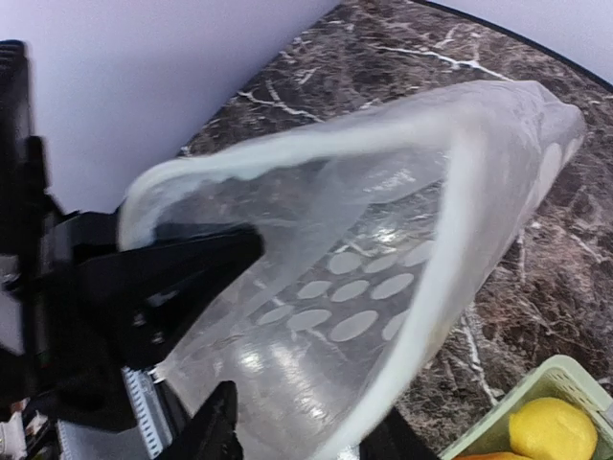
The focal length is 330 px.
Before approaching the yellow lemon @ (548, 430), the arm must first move 0.186 m right and 0.117 m down.
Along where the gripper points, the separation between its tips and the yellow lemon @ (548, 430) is 0.022 m.
